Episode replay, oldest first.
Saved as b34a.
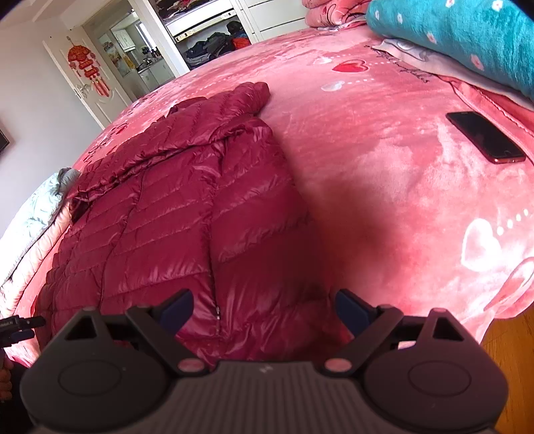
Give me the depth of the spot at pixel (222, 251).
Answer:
203 mm.
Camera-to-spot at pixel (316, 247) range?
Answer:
179 mm.
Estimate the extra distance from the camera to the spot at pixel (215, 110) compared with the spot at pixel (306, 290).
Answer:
194 mm.
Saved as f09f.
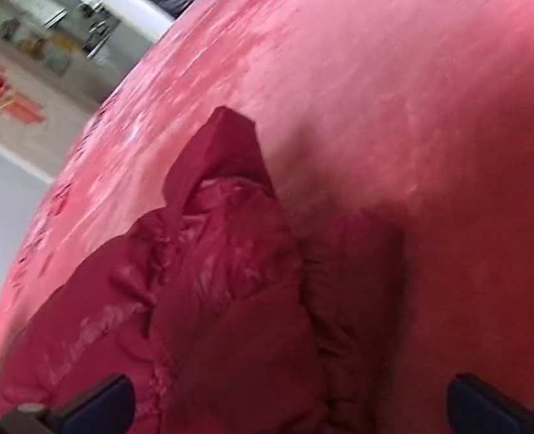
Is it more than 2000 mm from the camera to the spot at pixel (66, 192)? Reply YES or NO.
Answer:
NO.
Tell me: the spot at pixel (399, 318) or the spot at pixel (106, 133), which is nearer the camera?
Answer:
The spot at pixel (399, 318).
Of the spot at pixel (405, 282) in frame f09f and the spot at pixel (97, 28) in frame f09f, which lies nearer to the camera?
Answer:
The spot at pixel (405, 282) in frame f09f.
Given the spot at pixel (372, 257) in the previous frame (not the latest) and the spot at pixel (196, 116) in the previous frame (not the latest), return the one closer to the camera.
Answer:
The spot at pixel (372, 257) in the previous frame (not the latest).
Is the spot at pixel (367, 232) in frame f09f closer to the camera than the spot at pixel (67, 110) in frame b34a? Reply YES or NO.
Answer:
YES.
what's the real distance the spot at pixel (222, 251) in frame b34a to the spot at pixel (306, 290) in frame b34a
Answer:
78 mm.
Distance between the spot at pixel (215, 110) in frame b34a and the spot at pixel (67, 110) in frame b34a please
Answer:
2436 mm.
